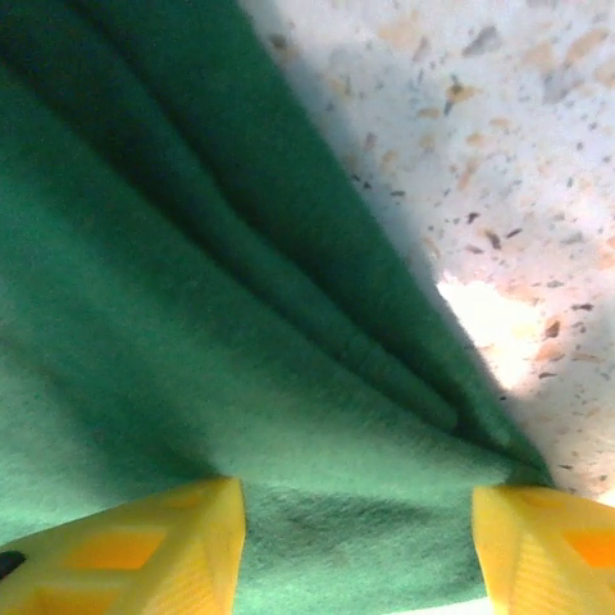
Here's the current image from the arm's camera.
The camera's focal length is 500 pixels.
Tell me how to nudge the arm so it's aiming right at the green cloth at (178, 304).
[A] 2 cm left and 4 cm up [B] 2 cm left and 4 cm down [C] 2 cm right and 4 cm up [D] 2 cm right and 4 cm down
A
